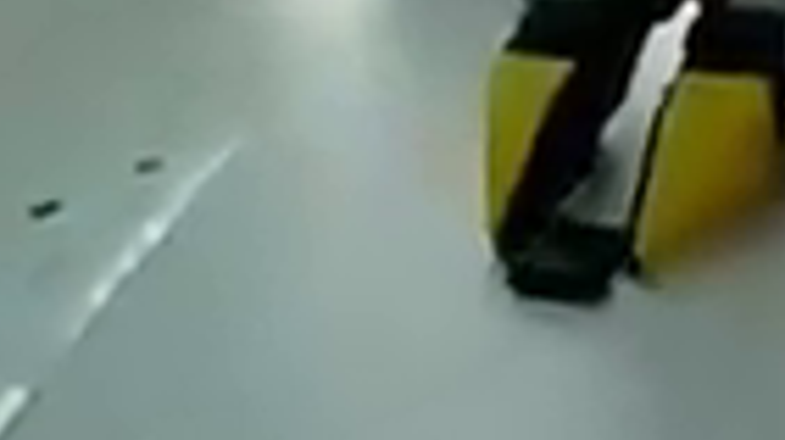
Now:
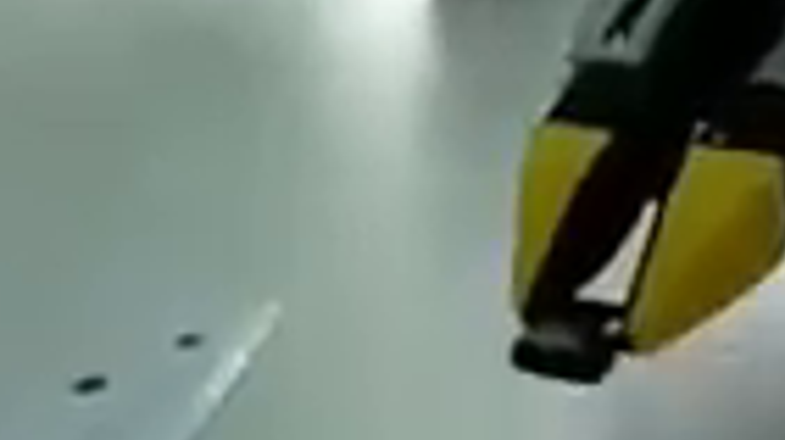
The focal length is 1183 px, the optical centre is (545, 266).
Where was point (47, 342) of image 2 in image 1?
[0, 202]
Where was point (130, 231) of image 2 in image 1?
[84, 102]
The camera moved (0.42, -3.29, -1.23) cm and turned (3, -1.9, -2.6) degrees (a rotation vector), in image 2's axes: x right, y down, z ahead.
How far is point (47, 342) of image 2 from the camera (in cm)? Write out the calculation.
In image 1: (0, 202)
Lens distortion: too large to triangulate
Depth ≈ 34.7 cm
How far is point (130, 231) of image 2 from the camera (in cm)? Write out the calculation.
In image 1: (84, 102)
Lens distortion: too large to triangulate
Depth ≈ 43.4 cm
